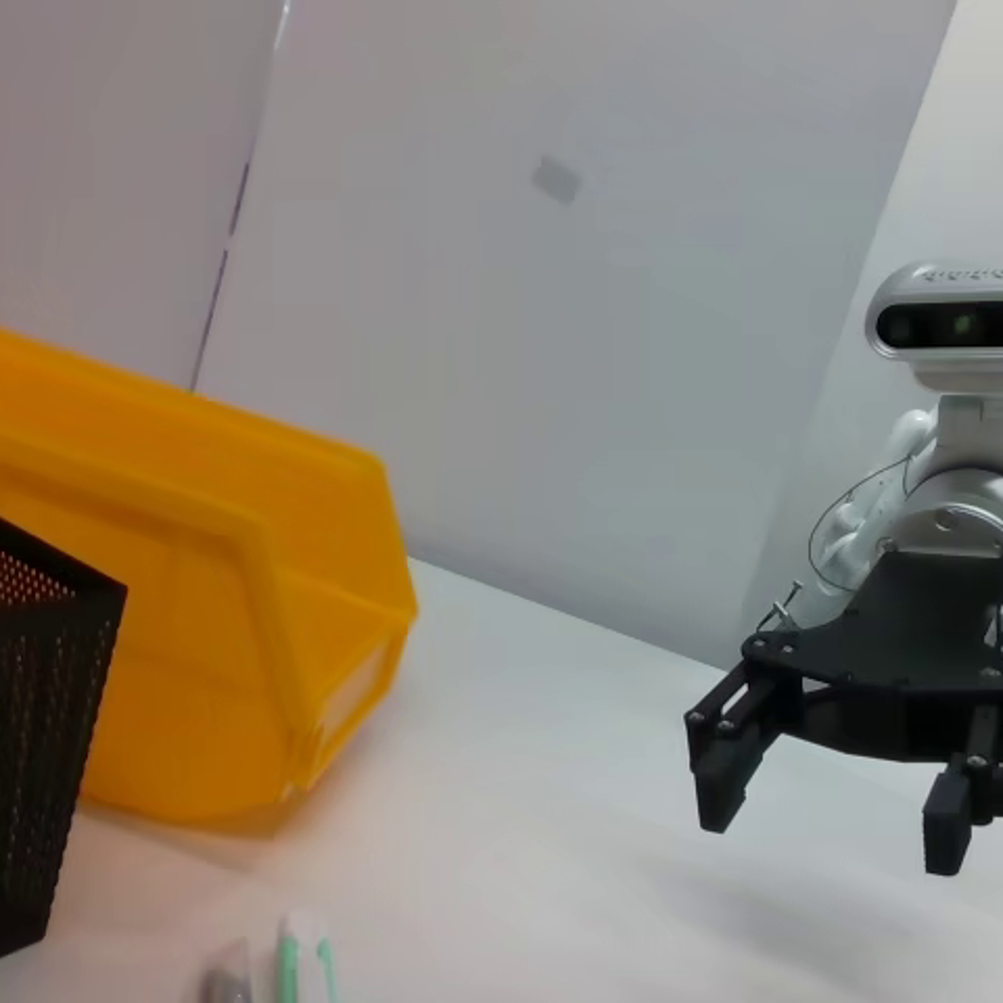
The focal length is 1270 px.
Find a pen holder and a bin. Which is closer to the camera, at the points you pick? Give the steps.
Pen holder: pixel (3, 755), depth ≈ 32.7 cm
Bin: pixel (172, 607), depth ≈ 42.1 cm
Comparison: 32.7 < 42.1
Closer: pen holder
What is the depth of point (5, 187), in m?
0.613
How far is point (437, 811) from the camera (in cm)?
51.6
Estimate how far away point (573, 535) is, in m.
0.864
